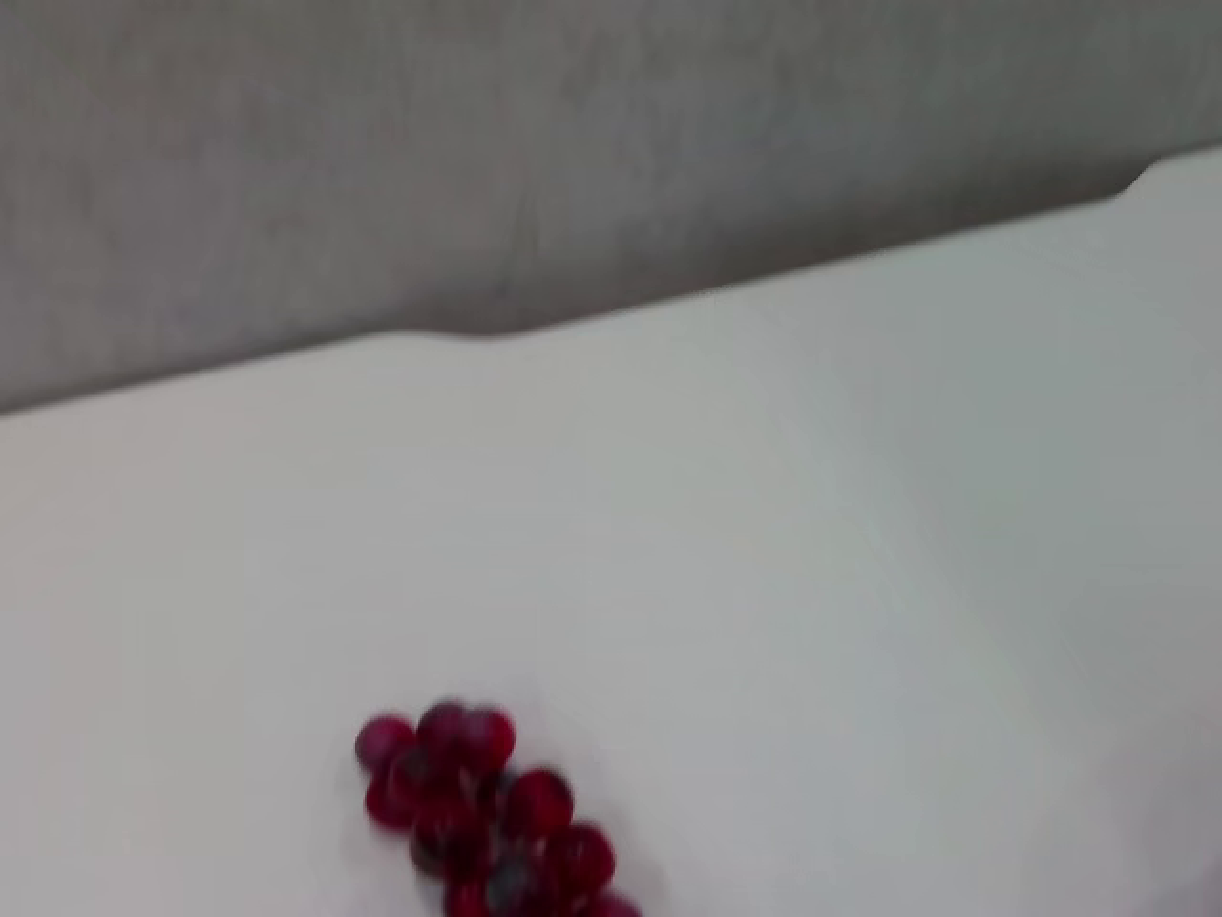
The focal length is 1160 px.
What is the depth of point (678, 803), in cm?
31.9
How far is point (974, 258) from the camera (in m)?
0.518
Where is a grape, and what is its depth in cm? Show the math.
Location: (480, 801)
Edge pixels: (428, 878), (560, 774)
Size in pixels = √((560 − 428)² + (878 − 774)²) = 168 px
Actual size ≈ 4.2 cm
Depth = focal length × actual size ÷ size in pixels = 1160 × 4.2 ÷ 168 = 29.0 cm
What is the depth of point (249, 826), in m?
0.319
